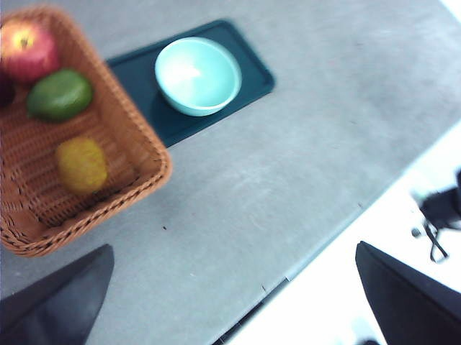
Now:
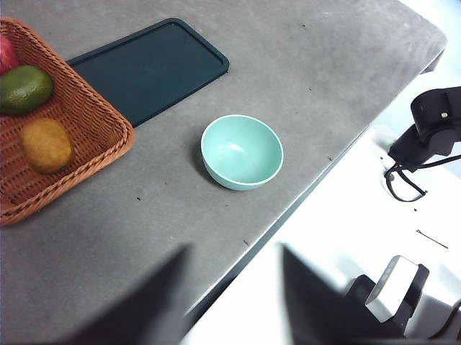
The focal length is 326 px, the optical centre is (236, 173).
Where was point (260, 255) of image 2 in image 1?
[275, 304]
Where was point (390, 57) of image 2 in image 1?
[440, 94]
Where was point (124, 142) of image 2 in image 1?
[161, 176]
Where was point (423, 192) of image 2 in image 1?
[446, 254]
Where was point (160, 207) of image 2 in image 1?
[185, 240]
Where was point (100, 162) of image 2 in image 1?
[135, 196]
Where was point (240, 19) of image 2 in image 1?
[293, 29]
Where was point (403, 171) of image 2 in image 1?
[430, 228]
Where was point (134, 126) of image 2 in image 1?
[169, 146]
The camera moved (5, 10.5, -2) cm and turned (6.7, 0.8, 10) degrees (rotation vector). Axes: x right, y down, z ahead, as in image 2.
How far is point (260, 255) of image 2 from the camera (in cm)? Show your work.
Match in image 1: (275, 304)
Lens distortion: small
With the camera's turn undone = (275, 304) rotated by (-6.7, -0.8, -10) degrees = (299, 341)
Shift in y = 341 - 255 = 86 px
Pixels from centre = 341 - 173 = 168 px
Depth = (focal length * move down - pixels from centre * move ahead) / shift = (326 * 10.5 - 168 * (-2)) / 86 = (3423 - (-336)) / 86 = 3759 / 86 = 43.7 cm
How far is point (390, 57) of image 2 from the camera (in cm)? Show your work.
Match in image 1: (440, 94)
Lens distortion: small
With the camera's turn undone = (440, 94) rotated by (-6.7, -0.8, -10) degrees = (415, 101)
Shift in y = 101 - 57 = 44 px
Pixels from centre = 101 - 173 = -72 px
Depth = (focal length * move down - pixels from centre * move ahead) / shift = (326 * 10.5 - (-72) * (-2)) / 44 = (3423 - 144) / 44 = 3279 / 44 = 74.5 cm
